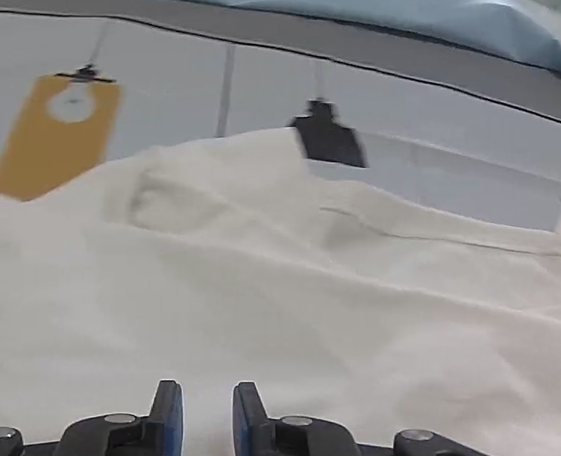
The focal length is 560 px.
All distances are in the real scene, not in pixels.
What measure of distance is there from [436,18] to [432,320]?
0.330 metres

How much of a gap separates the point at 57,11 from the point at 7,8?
0.043 metres

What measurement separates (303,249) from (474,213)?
0.141 m

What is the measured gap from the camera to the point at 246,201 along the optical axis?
0.920 ft

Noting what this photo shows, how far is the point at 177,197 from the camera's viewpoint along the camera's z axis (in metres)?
0.271

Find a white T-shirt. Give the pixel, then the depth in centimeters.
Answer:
(298,299), 26.2 centimeters

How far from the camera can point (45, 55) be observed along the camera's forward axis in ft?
1.148

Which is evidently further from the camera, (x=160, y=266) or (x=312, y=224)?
(x=312, y=224)

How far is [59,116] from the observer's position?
0.316 m

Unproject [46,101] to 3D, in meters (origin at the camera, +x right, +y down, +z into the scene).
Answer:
(-0.146, -0.082, 0.323)

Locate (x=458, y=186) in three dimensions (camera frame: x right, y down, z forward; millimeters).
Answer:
(122, -29, 365)

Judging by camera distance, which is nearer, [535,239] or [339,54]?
[535,239]

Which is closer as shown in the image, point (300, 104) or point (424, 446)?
point (424, 446)

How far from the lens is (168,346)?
23.6cm

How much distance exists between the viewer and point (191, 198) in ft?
0.890

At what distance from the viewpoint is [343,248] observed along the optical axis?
0.302 meters

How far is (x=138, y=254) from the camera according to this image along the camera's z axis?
255 millimetres

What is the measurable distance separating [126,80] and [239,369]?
21.4cm
